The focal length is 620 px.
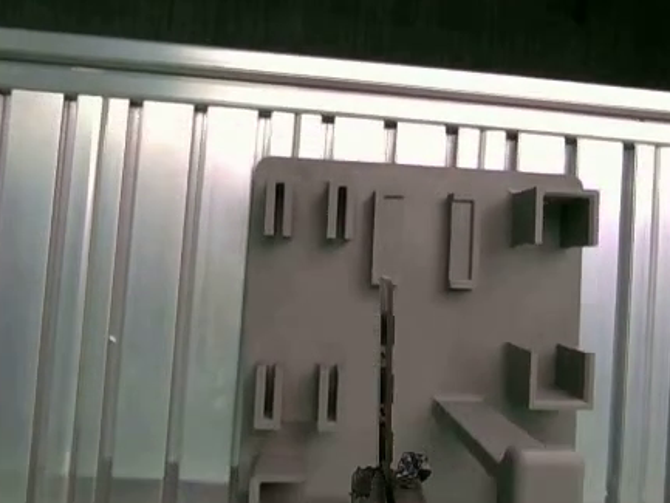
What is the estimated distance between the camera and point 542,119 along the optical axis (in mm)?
392

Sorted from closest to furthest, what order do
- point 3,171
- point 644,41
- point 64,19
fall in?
point 3,171
point 64,19
point 644,41

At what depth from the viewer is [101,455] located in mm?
370

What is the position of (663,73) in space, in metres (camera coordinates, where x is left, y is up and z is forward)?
(-0.683, 0.371, 1.247)

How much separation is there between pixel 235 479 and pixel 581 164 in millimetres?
293

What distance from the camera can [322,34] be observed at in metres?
1.185

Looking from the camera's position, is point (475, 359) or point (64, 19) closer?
point (475, 359)

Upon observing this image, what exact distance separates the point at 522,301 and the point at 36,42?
1.108ft

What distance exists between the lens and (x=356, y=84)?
1.263 feet

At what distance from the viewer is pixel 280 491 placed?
0.353 meters

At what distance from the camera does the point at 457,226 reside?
37.1 cm

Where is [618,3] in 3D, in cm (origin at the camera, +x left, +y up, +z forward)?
(-58.9, 51.5, 124.4)

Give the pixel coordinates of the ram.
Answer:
(384, 369)

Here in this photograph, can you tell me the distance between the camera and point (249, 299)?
0.373 metres

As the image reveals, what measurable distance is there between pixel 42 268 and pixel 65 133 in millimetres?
83

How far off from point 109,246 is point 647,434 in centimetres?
35.9

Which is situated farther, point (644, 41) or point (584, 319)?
point (644, 41)

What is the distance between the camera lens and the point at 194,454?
1.226 ft
